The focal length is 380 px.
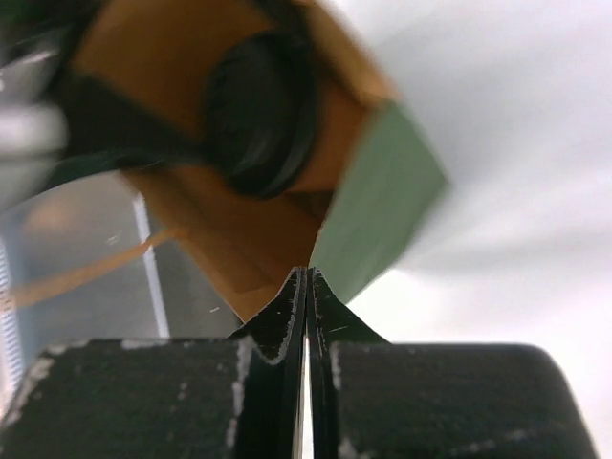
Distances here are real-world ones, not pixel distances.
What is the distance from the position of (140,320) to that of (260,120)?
1.531 feet

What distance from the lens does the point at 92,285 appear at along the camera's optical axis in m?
0.594

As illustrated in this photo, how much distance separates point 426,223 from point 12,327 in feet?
2.476

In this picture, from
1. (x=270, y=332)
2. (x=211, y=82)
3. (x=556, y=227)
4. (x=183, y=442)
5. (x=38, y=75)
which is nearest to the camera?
(x=183, y=442)

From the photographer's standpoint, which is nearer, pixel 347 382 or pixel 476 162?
pixel 347 382

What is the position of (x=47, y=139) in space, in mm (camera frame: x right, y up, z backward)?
(-99, 35, -140)

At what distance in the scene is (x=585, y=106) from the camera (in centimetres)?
33.6

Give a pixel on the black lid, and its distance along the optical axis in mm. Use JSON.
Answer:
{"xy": [258, 110], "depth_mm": 185}

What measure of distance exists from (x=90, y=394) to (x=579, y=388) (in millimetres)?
428

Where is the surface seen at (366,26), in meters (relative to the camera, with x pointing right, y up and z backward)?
(0.063, 0.230, -0.414)

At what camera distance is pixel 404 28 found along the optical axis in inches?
15.67

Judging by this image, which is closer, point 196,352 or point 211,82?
point 196,352

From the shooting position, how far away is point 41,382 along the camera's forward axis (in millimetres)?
32

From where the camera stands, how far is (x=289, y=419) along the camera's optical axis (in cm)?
6.0

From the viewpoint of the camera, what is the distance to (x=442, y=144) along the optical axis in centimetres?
38.4

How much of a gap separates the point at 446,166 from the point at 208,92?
26.0 centimetres

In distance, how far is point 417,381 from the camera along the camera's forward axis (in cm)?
3.2

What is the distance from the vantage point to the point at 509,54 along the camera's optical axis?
0.359 m

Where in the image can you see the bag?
(382, 191)
